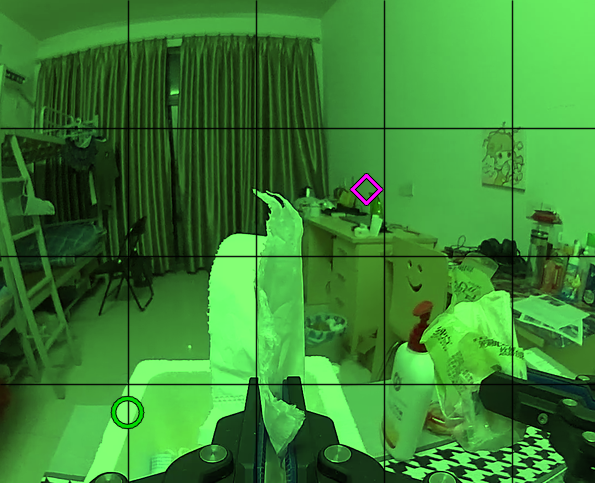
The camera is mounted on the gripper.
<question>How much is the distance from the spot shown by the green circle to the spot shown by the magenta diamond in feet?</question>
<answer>9.6</answer>
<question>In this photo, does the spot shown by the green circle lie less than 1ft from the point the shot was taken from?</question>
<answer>Yes.</answer>
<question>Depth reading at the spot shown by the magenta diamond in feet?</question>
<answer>9.7</answer>
